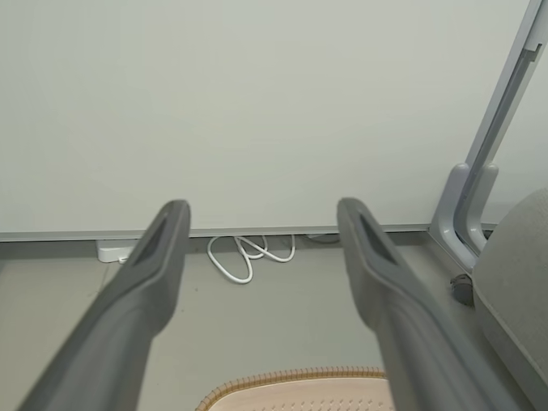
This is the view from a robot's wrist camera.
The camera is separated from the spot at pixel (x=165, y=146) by 69cm.
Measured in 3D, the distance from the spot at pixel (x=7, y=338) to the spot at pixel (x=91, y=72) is 45cm.
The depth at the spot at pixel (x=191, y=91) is 65cm.
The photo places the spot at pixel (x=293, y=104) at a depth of 70cm.
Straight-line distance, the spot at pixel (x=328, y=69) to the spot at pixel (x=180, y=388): 57cm.
